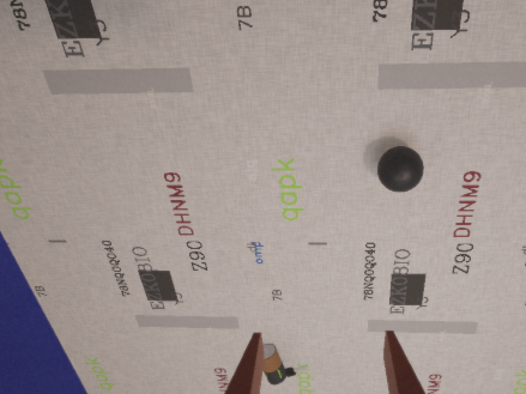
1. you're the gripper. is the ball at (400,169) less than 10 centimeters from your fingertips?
nope
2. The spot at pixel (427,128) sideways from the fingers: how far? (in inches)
right 4.7 inches
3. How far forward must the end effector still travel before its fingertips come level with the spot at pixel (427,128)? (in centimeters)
34.2 centimeters
